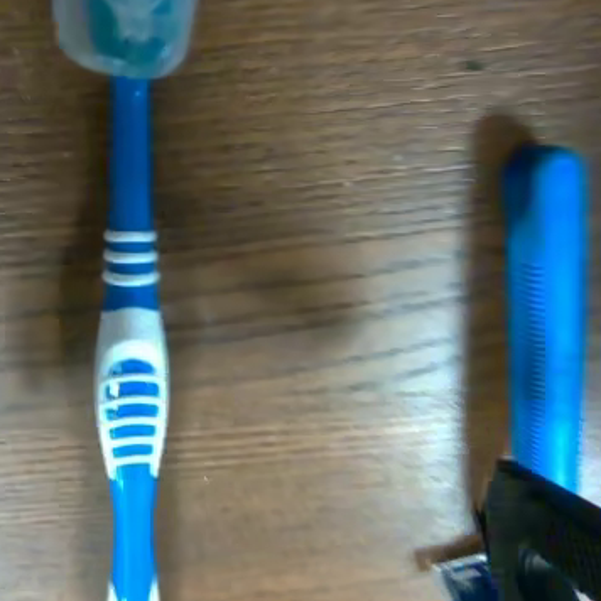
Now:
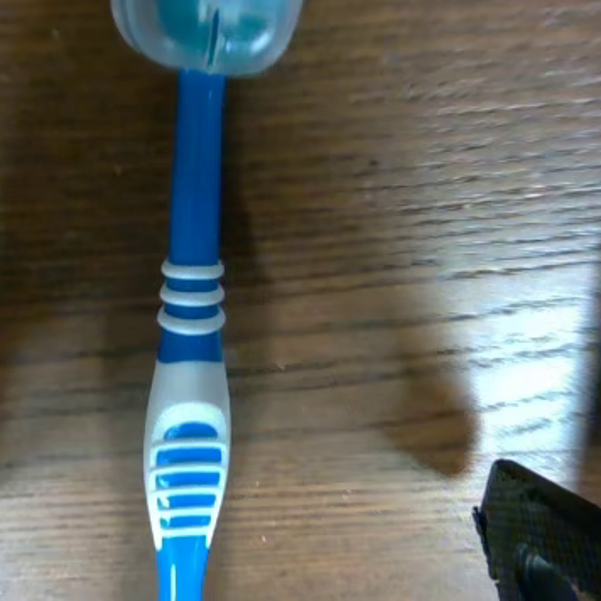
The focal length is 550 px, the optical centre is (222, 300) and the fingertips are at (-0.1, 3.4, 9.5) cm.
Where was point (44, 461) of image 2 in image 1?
[13, 411]
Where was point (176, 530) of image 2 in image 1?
[125, 458]
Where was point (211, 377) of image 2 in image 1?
[148, 322]
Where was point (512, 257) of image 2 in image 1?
[387, 225]
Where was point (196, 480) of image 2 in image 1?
[140, 411]
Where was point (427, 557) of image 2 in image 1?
[347, 492]
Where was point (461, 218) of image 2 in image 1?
[343, 194]
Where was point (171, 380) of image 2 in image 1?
[114, 325]
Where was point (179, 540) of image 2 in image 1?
[129, 467]
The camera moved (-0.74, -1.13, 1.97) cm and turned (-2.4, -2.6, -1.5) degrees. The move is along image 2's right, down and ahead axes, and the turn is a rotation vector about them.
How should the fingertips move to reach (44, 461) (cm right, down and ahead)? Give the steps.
In image 1: (13, 411)
Lens distortion: small
Corrected for the turn = (13, 411) rotated by (2.4, 2.6, 1.5) degrees = (40, 381)
Shift in y = 381 − 461 = -80 px
Pixels from centre = 381 − 300 = 81 px
Depth = (focal length × move down − pixels from centre × move ahead) ÷ shift = (550 × (-1.13) − 81 × 1.97) ÷ (-80) = (-621.5 − 159.57) ÷ (-80) = -781.07 ÷ (-80) = 9.8 cm
Right of the camera = (x − centre x) × depth ÷ focal length = (44 − 222) × 9.8 ÷ 550 = -3.2 cm
Down from the camera = (y − centre y) × depth ÷ focal length = (461 − 300) × 9.8 ÷ 550 = 2.9 cm
From the fingertips = (right, down, depth) − fingertips = (-3.2, 2.9, 9.8) − (-0.1, 3.4, 9.5) = (-3.1, -0.5, 0.3) cm
Is that point where the fingertips would close? maybe
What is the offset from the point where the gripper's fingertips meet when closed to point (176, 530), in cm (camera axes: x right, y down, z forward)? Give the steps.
In image 1: (125, 458)
Lens distortion: small
Corrected for the turn = (125, 458) rotated by (2.4, 2.6, 1.5) degrees = (148, 430)
Shift in y = 430 − 530 = -100 px
Pixels from centre = 430 − 300 = 130 px
Depth = (focal length × move down − pixels from centre × move ahead) ÷ shift = (550 × (-1.13) − 130 × 1.97) ÷ (-100) = (-621.5 − 256.1) ÷ (-100) = -877.6 ÷ (-100) = 8.8 cm
Right of the camera = (x − centre x) × depth ÷ focal length = (176 − 222) × 8.8 ÷ 550 = -0.7 cm
Down from the camera = (y − centre y) × depth ÷ focal length = (530 − 300) × 8.8 ÷ 550 = 3.7 cm
From the fingertips = (right, down, depth) − fingertips = (-0.7, 3.7, 8.8) − (-0.1, 3.4, 9.5) = (-0.6, 0.3, -0.7) cm
Is that point where the fingertips would close? yes
